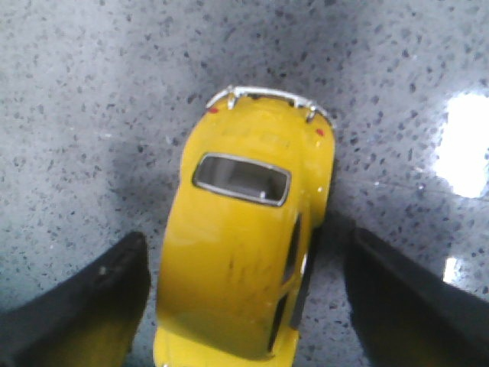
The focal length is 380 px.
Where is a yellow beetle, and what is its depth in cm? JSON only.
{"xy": [248, 206], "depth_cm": 9.7}
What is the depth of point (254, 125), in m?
0.106
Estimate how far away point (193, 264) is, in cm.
9.9
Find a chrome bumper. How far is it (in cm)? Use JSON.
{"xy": [231, 92], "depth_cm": 12.4}
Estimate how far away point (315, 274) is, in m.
0.133
